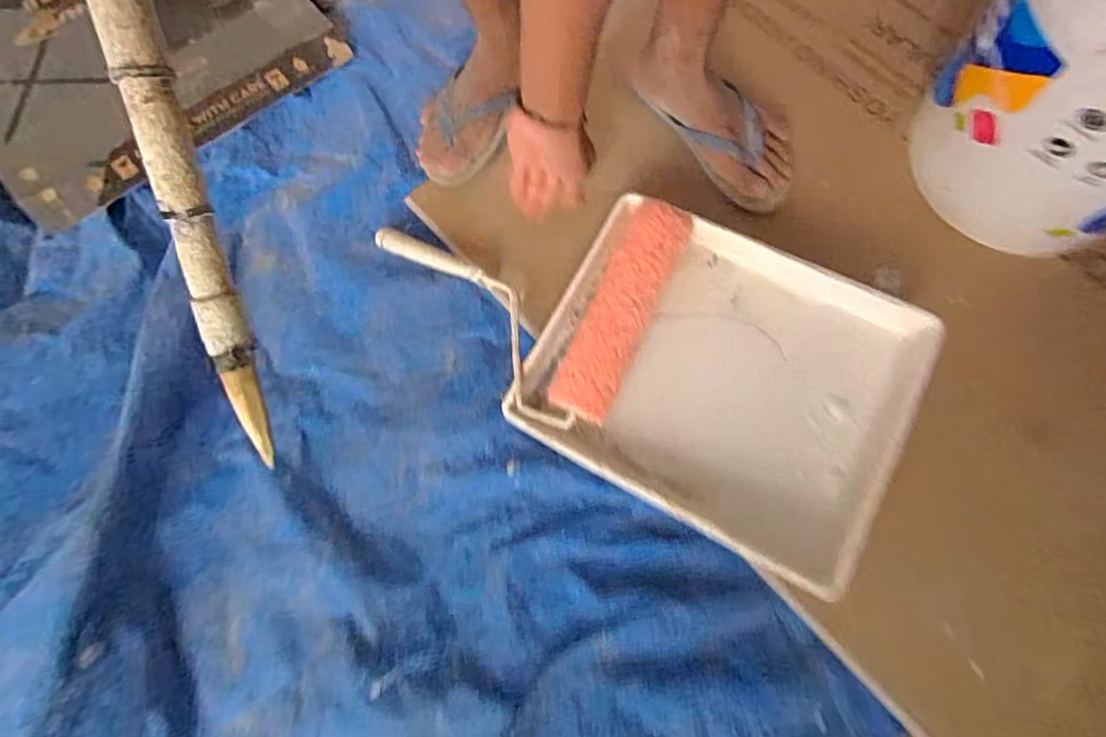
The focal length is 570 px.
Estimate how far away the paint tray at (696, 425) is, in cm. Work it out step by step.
Endpoints: (561, 299), (897, 467)
Actual span ~ 38.3 cm
Span in pixels = sqrt((897 - 561)**2 + (467 - 299)**2) = 376 px
Distance from the camera = focal length * actual span / span in pixels = 570 * 38.3 / 376 = 58.1 cm
